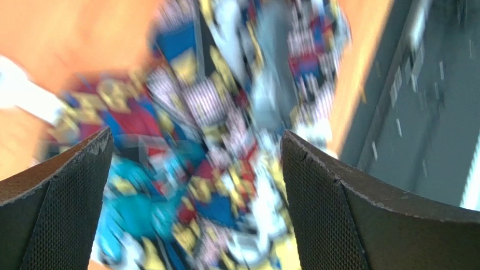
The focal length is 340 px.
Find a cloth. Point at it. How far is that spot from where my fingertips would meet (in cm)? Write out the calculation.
Where the fingertips would meet: at (195, 138), depth: about 14.9 cm
Cloth: at (235, 85), depth: about 39.3 cm
Ahead = object depth - fingertip depth = 39.3 - 14.9 = 24.4 cm
Right of the fingertips: about 4.5 cm
Down from the fingertips: about -3.1 cm
Total distance = sqrt(ahead^2 + right^2 + down^2) = sqrt(24.4^2 + 4.5^2 + (-3.1)^2) = 25.0 cm
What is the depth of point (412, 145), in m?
0.411
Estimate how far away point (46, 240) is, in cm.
8.5
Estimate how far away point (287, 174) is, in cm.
13.6
